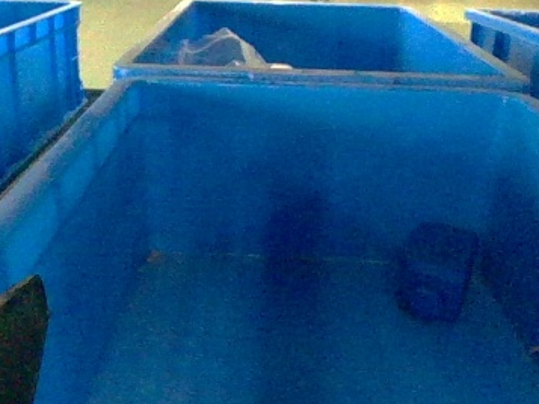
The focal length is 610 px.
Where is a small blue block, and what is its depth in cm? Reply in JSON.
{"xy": [438, 250], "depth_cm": 46.8}
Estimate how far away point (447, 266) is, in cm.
44.8
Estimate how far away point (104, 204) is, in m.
0.40
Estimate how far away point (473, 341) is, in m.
0.44
